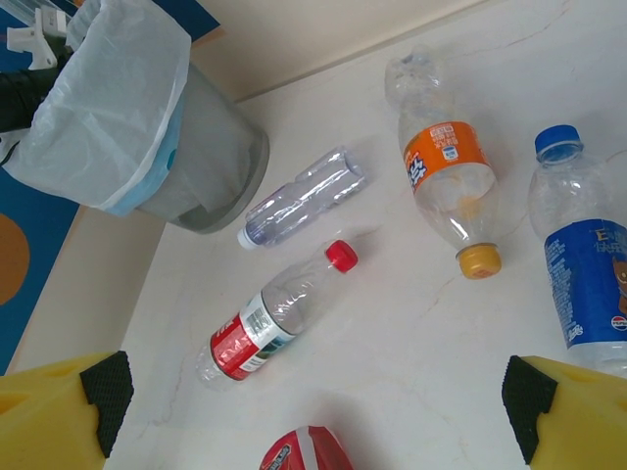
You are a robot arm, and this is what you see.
Suppose a tracker confused the two and placed the orange-label bottle near (446, 176) at the red-label bottle near (265, 323)'s location. In the image, is its error toward the left or right?
=> left
If the photo were rotated 90 degrees clockwise, would the orange-label bottle near (446, 176) appear below or above the red-label bottle near (265, 323)?
=> below
With a left-right mirroring error, which side of the gripper would the blue-label bottle near (583, 275) show up on in the camera image, left or right?
=> left
First claim: the red-label bottle near (265, 323) is nearer the camera than the blue-label bottle near (583, 275). Second claim: the blue-label bottle near (583, 275) is nearer the camera than the red-label bottle near (265, 323). Which is false, the second claim or the first claim?
=> the first claim
